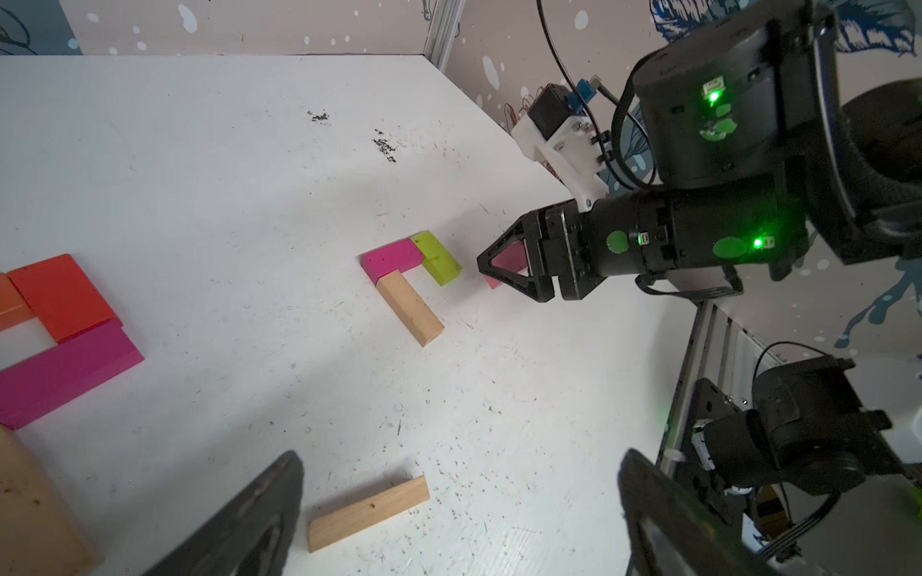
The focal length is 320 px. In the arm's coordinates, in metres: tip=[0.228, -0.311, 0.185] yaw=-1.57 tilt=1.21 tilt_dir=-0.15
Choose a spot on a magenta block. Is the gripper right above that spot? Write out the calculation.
Magenta block: pixel (398, 257)
Going straight down, the gripper lands at: (369, 524)
Offset right in the image ≈ -0.007 m, after correcting for the viewing angle (in raw pixels, the point is right of the landing spot)
Offset up in the image ≈ 0.216 m
Image right, in the arm's axes = (cos(yaw), sin(yaw)) = (cos(-1.57), sin(-1.57)) = (0.001, -1.000)
Image up, in the arm's axes = (-sin(yaw), cos(yaw)) = (1.000, 0.001)
Move = offset right × image right + offset up × image up = -0.007 × (0.001, -1.000) + 0.216 × (1.000, 0.001) = (0.216, 0.007) m
New position = tip + move = (0.228, -0.311) + (0.216, 0.007) = (0.444, -0.304) m
Distance to move = √(0.216² + 0.007²) = 0.216 m
Lined up (within 0.02 m)? 0.216 ≥ 0.02, so no
